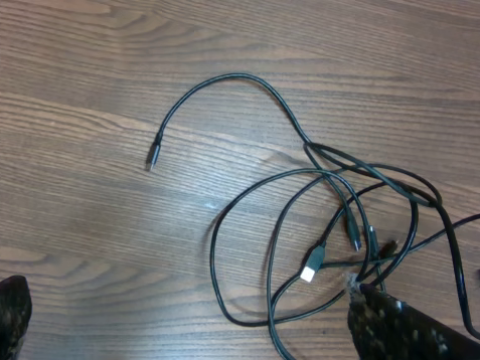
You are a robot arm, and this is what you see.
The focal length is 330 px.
[request] In this picture, the small plug connector at x=313, y=260 is left of the gripper or right?
A: right B: left
[reply] A: right
[request] Estimate depth: the small plug connector at x=313, y=260.
A: 2999 mm B: 1488 mm C: 366 mm D: 738 mm
[reply] C: 366 mm
